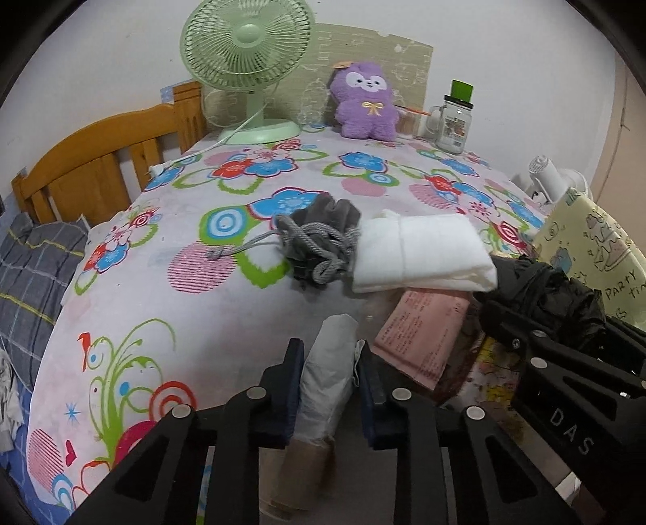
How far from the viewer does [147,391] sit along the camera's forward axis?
10.2 cm

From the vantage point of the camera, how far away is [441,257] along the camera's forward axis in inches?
5.48

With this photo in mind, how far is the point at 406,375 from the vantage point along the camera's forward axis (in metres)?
0.111

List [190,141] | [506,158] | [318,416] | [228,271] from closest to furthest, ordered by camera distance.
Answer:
[318,416], [228,271], [190,141], [506,158]

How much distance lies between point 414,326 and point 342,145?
39.2 cm

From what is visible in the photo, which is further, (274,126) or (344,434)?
(274,126)

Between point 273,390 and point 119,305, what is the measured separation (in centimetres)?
14.7

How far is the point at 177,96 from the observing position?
0.378m

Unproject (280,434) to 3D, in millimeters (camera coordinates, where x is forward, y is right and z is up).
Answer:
(64, -14, -46)

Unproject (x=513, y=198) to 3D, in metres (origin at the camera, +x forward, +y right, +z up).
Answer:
(0.342, 0.346, 0.154)

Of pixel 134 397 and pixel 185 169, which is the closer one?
pixel 134 397

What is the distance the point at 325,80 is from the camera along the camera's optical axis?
1.491ft

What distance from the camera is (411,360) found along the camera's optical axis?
0.374 ft

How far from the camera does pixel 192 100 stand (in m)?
0.398

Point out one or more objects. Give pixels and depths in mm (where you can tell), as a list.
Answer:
- folded white cloth (420,253): 144 mm
- pink pack (424,335): 121 mm
- cardboard core (299,476): 75 mm
- grey drawstring pouch (323,242): 140 mm
- flowered tablecloth (170,226): 204 mm
- green fan (246,49)

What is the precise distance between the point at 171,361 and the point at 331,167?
11.80 inches

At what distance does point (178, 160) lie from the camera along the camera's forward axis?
1.099 ft

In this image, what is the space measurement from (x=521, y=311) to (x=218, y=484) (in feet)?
0.482
